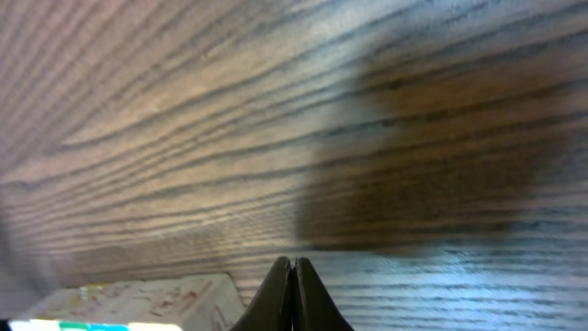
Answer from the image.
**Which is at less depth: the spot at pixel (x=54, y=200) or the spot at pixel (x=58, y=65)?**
The spot at pixel (x=58, y=65).

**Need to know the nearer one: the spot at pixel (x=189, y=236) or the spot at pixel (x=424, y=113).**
The spot at pixel (x=424, y=113).

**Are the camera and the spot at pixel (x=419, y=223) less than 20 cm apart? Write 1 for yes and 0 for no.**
1

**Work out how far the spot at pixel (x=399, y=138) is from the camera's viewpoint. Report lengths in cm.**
8.3 cm.

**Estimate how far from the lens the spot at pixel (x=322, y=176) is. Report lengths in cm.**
9.6 cm.

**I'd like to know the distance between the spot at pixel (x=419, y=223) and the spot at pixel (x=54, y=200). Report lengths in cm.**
19.1 cm.

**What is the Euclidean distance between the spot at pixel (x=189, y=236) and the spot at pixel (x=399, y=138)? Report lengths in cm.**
9.6 cm.

